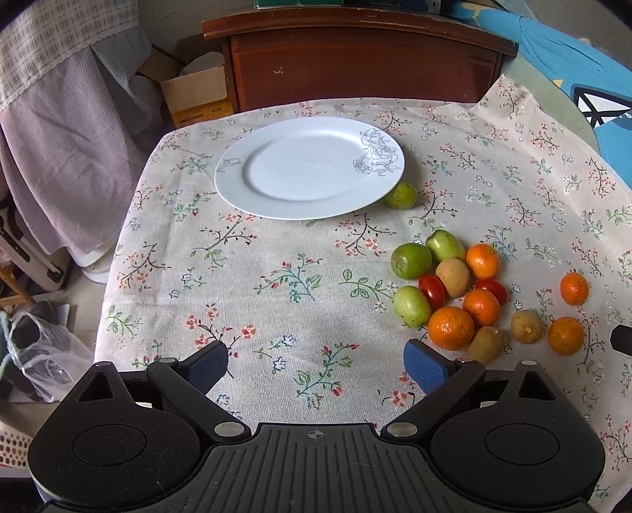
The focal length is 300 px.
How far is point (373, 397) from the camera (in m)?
0.179
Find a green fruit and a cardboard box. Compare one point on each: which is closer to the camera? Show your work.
Green fruit: pixel (411, 261), depth ≈ 21.8 cm
Cardboard box: pixel (196, 97), depth ≈ 45.5 cm
Depths: 21.8 < 45.5
Closer: green fruit
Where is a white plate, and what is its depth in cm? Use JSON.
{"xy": [303, 168], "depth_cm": 31.3}
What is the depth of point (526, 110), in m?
0.335
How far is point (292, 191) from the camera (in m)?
0.287
